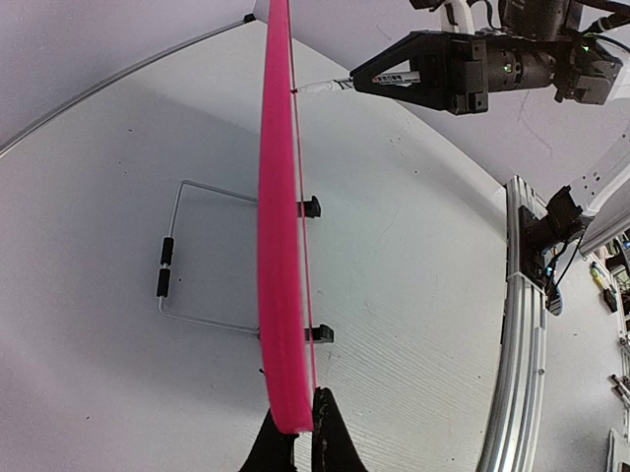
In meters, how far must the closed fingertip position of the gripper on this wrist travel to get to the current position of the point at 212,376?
0.217

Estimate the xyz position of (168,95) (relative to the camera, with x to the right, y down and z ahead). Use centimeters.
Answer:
(-20.2, -19.7, 43.8)

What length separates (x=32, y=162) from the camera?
0.990 feet

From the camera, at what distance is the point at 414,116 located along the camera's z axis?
67.6 centimetres

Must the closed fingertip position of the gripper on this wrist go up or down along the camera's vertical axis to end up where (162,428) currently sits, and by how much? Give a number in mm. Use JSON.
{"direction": "down", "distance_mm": 118}

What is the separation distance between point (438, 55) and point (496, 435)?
0.450 meters

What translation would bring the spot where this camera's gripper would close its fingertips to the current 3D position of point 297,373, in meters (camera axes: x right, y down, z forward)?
(-0.002, -0.029, -0.043)

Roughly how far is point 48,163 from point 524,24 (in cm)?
51.3

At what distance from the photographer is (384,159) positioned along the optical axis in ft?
1.776

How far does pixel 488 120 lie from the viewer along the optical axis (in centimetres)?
63.6

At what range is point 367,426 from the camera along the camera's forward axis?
30.2 cm

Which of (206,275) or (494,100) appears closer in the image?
(206,275)

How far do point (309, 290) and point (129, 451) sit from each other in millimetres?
246

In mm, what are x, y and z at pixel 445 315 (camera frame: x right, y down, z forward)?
(188, 115, 417)

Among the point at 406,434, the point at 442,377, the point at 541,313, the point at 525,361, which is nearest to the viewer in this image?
the point at 406,434

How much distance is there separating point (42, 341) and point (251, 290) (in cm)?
21.5

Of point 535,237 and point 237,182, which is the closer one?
point 237,182

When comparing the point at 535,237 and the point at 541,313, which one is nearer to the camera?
the point at 541,313

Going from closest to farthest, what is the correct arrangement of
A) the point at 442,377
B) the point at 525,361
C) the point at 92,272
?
the point at 92,272
the point at 442,377
the point at 525,361

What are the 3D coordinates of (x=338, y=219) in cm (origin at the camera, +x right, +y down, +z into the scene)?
(4.1, -1.3, 43.2)

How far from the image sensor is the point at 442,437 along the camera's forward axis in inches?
12.61

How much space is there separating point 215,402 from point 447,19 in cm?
38.4

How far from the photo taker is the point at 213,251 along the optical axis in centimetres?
34.2

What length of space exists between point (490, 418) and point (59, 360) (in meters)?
0.503

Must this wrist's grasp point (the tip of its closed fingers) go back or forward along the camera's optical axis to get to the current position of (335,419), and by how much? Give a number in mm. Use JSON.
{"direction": "back", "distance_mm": 20}

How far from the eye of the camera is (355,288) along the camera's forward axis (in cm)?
38.6

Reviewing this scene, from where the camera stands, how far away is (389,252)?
1.433 ft
